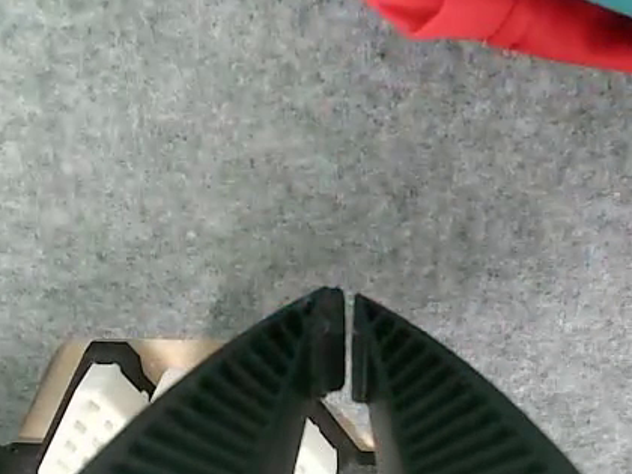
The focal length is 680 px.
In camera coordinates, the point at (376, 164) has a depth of 0.21 meters.
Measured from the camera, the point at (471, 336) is 0.24 meters away.
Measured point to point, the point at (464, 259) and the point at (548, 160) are 0.04 meters apart.
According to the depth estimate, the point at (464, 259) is 0.22 meters from the camera.
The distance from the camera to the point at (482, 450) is 0.09 meters.
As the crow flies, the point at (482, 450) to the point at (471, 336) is 0.15 meters.
